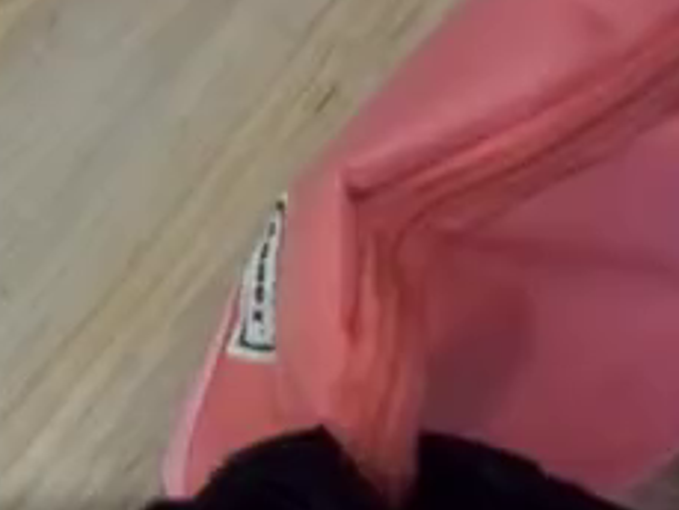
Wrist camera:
distance camera to the bag at pixel (597, 185)	21 cm.
camera range to the point at (641, 28)	22 cm.
the point at (529, 226) depth (from camera)	21 cm.
